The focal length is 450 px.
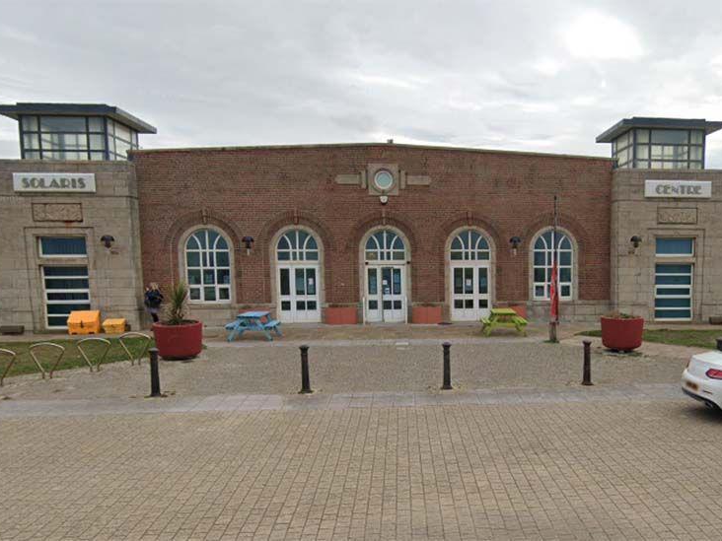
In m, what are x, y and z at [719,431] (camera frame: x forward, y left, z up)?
(6.06, -4.95, -2.22)

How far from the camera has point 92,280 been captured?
53.6 ft

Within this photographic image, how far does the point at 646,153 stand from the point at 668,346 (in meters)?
12.2

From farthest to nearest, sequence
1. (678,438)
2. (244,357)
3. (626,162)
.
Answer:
(626,162) > (244,357) > (678,438)

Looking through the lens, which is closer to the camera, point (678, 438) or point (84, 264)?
point (678, 438)

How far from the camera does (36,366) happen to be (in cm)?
1083

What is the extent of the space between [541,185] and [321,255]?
345 inches

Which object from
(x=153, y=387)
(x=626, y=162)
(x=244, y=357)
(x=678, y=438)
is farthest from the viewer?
(x=626, y=162)

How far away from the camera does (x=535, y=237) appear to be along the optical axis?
55.5 feet

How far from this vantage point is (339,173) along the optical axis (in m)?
16.6

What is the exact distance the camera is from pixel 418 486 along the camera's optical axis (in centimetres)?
476

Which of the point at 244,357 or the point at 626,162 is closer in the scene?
the point at 244,357

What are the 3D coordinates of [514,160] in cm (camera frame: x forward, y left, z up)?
(1674, -578, 416)

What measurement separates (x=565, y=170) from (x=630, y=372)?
978 cm

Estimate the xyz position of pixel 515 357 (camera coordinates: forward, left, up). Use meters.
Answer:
(10.98, -3.82, -2.14)

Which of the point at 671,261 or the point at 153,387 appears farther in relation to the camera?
the point at 671,261

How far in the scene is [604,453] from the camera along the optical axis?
5.41m

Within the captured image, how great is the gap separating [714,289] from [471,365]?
12.7 m

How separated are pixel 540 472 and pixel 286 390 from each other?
4938 millimetres

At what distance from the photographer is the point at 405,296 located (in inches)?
668

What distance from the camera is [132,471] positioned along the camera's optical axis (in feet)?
17.5

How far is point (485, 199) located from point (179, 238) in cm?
1151

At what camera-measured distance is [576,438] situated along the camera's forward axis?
593cm
